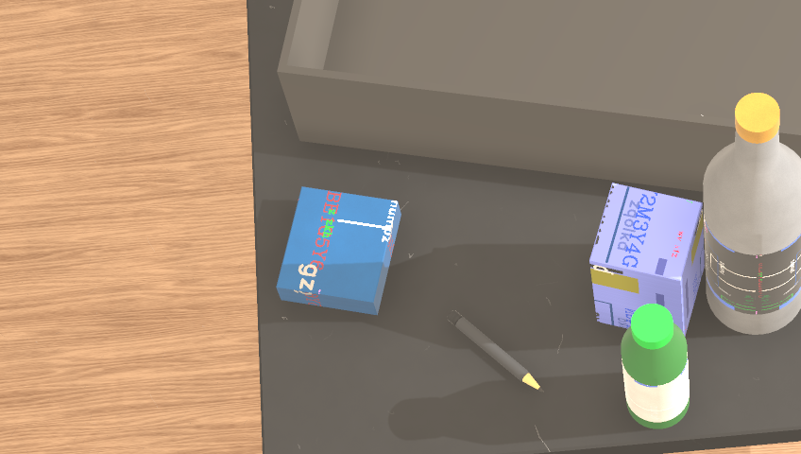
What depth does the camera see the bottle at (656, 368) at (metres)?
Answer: 1.96 metres
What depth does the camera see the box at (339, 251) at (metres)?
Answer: 2.13 metres
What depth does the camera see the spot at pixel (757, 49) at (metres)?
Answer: 2.19 metres
